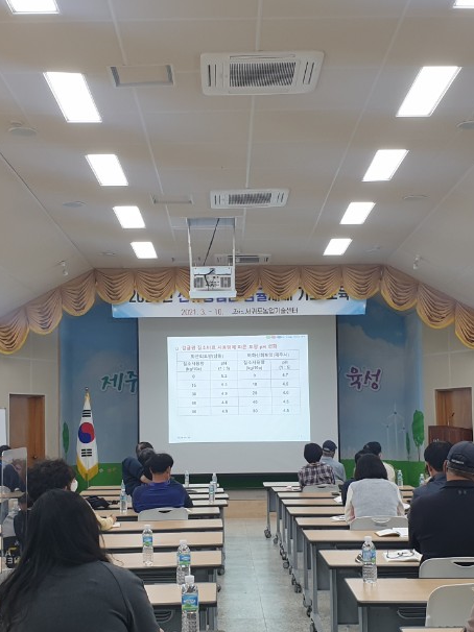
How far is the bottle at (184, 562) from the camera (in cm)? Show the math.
Edge pixels: (183, 539), (183, 584)
Actual span ≈ 21.8 cm
Span in pixels = 584 − 539 = 45 px
Focal length ≈ 1000 px
Depth = focal length × actual span ÷ span in pixels = 1000 × 21.8 ÷ 45 = 484.4 cm
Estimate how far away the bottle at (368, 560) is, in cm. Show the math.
Edge pixels: (367, 536), (370, 584)
Actual span ≈ 23.2 cm
Span in pixels = √((370 − 367)² + (584 − 536)²) = 48 px
Depth = focal length × actual span ÷ span in pixels = 1000 × 23.2 ÷ 48 = 483.3 cm
